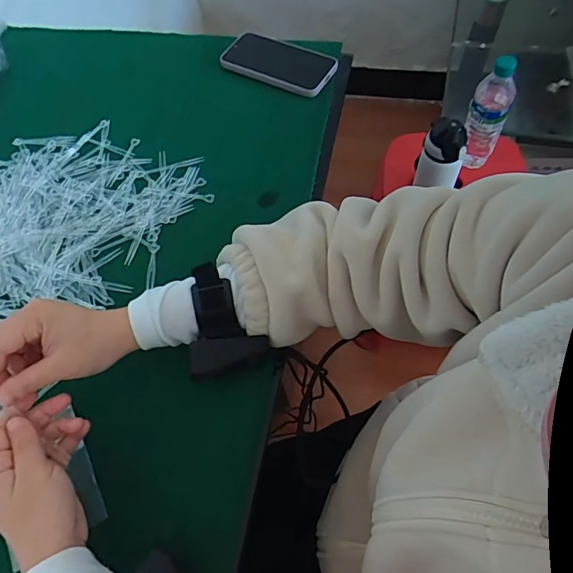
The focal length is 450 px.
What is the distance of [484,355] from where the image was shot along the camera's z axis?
0.676ft

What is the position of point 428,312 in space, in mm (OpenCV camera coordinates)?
(111, 20, 350)

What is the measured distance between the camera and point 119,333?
0.384 metres

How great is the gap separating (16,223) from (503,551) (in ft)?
1.822

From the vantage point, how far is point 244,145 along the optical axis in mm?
651

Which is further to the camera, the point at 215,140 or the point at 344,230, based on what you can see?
the point at 215,140

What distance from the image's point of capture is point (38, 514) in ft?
1.061

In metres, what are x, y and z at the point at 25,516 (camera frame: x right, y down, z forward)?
(-0.186, 0.164, 0.320)

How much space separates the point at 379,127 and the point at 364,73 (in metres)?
0.186

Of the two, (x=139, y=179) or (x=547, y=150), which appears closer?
(x=139, y=179)

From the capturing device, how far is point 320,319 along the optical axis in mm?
423

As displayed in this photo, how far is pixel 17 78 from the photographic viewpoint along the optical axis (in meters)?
0.662

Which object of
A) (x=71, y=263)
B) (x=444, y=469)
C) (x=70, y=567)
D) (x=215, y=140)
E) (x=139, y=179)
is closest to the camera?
(x=444, y=469)

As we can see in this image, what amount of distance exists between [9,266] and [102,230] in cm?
10.7

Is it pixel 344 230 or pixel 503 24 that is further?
pixel 503 24

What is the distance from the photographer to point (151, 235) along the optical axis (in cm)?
51.2

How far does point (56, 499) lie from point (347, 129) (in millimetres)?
1499

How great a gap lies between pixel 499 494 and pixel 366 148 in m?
1.511

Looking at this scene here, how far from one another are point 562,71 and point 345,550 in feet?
3.974

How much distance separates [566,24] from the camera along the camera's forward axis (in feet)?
3.416

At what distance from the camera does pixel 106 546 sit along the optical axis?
15.03 inches

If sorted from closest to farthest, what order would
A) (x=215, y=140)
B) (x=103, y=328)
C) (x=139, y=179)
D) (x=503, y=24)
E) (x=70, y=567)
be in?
(x=70, y=567) < (x=103, y=328) < (x=139, y=179) < (x=215, y=140) < (x=503, y=24)

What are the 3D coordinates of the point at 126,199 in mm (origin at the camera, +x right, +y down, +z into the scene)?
(-189, -103, 530)
